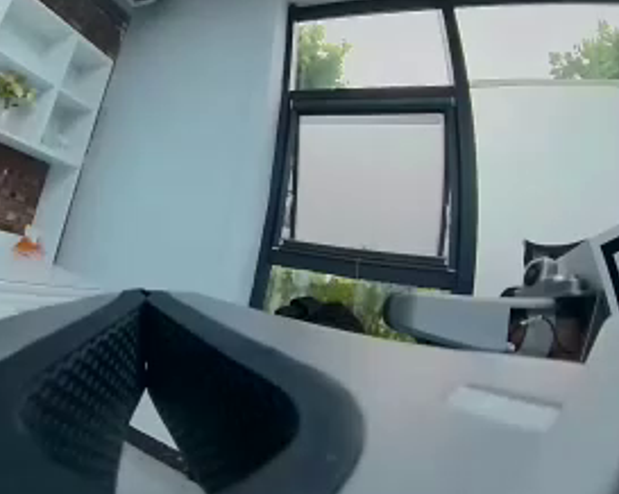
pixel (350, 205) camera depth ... 189.5 centimeters
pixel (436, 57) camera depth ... 183.5 centimeters
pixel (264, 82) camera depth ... 166.1 centimeters
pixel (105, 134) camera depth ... 178.2 centimeters
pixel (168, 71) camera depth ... 176.2 centimeters
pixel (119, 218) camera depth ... 169.2 centimeters
